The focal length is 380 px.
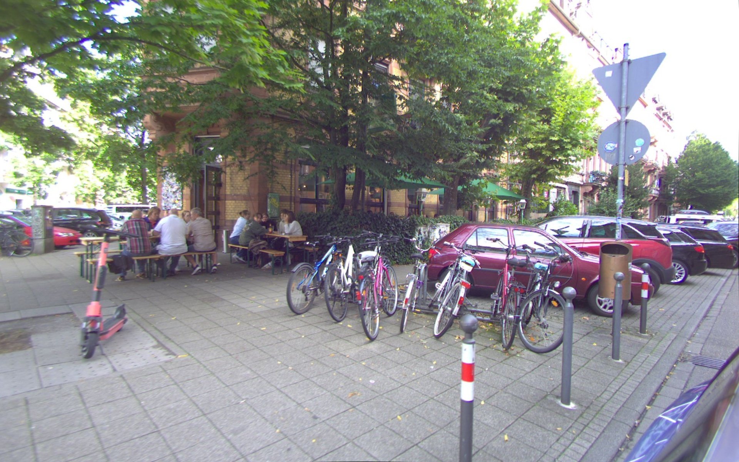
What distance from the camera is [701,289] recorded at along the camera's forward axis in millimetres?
8767

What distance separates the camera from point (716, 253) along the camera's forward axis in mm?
11501

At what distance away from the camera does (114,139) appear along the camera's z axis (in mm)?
28613

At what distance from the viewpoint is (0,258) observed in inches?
410

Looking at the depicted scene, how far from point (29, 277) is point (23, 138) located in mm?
9066

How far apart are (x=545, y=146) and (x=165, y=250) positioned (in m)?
16.0

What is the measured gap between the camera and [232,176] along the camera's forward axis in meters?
12.2

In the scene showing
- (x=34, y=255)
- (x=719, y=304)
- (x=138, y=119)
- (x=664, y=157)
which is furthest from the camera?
(x=664, y=157)

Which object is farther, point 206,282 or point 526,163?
point 526,163

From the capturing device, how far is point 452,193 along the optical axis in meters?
14.3

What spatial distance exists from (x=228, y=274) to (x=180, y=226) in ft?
4.31

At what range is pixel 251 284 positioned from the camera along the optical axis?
696cm

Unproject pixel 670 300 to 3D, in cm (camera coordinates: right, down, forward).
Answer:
(596, 138, 744)

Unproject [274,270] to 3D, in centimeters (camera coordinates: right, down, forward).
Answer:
(-194, 90, 822)

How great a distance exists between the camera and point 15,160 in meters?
33.7

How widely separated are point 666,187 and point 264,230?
69534 mm

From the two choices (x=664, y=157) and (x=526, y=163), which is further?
(x=664, y=157)

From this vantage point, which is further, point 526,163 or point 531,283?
point 526,163

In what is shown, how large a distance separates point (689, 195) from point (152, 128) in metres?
63.2

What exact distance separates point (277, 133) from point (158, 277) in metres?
3.70

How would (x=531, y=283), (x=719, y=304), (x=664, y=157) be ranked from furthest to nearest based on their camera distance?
(x=664, y=157) → (x=719, y=304) → (x=531, y=283)

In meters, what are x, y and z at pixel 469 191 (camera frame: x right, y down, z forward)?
(3.96, -1.28, 14.42)

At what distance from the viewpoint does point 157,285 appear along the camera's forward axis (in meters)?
6.78
